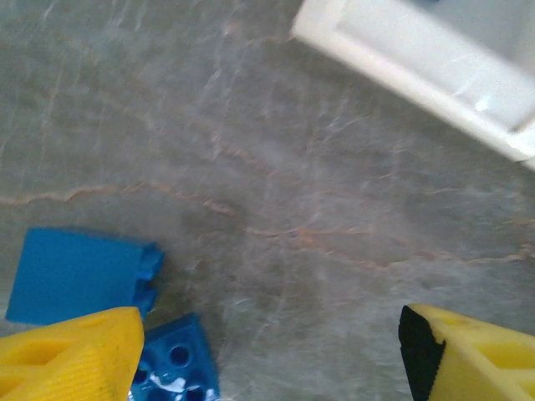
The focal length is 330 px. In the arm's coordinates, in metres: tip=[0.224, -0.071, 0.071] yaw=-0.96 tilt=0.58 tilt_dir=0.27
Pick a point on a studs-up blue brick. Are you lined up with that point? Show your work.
Studs-up blue brick: pixel (180, 361)
Going straight down, the gripper lands at: (242, 288)
Offset right in the image ≈ -0.027 m
Offset up in the image ≈ -0.024 m
Image right, in the arm's axes = (cos(yaw), sin(yaw)) = (cos(-0.96), sin(-0.96)) = (0.574, -0.819)
Image up, in the arm's axes = (-sin(yaw), cos(yaw)) = (0.819, 0.574)
Move = offset right × image right + offset up × image up = -0.027 × (0.574, -0.819) + (-0.024) × (0.819, 0.574) = (-0.035, 0.008) m
Goal = tip + move = (0.224, -0.071) + (-0.035, 0.008) = (0.189, -0.063) m
Length of the move = √((-0.035)² + 0.008²) = 0.036 m
Lined up (within 0.02 m)? 0.036 ≥ 0.02, so no
